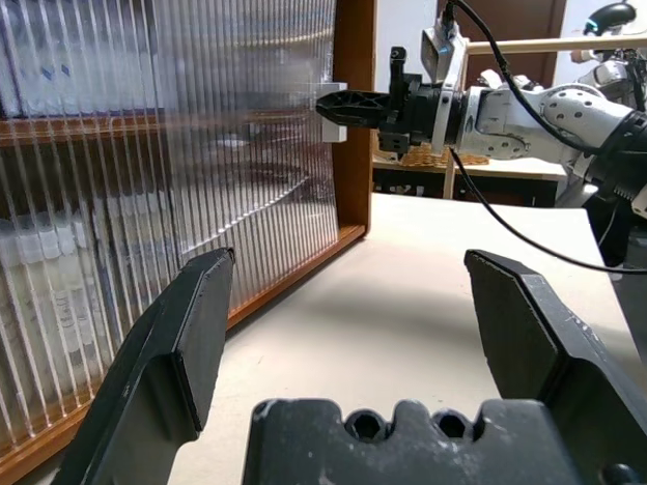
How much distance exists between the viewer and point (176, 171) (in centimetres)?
24.8

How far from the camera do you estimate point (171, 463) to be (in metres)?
0.074

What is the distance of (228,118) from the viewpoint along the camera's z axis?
0.281m

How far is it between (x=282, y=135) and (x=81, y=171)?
0.565 feet

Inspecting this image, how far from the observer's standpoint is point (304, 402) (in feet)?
0.207

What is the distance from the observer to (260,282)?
33.5 centimetres

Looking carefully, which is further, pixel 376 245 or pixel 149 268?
pixel 376 245

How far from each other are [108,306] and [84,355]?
0.088 ft

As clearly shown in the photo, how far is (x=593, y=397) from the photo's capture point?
6.6 centimetres

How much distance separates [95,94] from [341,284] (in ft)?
0.865

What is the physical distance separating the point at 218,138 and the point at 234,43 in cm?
6.7

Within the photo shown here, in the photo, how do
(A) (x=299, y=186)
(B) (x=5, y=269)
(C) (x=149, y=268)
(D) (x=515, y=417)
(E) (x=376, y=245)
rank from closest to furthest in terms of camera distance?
(D) (x=515, y=417) < (B) (x=5, y=269) < (C) (x=149, y=268) < (A) (x=299, y=186) < (E) (x=376, y=245)

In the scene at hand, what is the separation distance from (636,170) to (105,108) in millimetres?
360

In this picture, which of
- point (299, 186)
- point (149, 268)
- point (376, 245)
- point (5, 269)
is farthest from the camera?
point (376, 245)

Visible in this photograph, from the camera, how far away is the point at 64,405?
0.659ft

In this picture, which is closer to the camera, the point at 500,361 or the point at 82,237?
the point at 500,361

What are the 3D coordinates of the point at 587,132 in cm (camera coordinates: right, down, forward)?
(20.5, -8.6, 31.3)

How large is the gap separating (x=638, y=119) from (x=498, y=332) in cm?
30.7

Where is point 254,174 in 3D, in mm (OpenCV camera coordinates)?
(-53, -52, 313)

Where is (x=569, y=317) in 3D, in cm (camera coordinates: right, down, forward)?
(4.5, 1.4, 7.4)

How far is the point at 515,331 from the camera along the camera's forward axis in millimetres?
83

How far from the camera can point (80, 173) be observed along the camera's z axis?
197 millimetres

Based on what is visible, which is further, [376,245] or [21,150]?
[376,245]
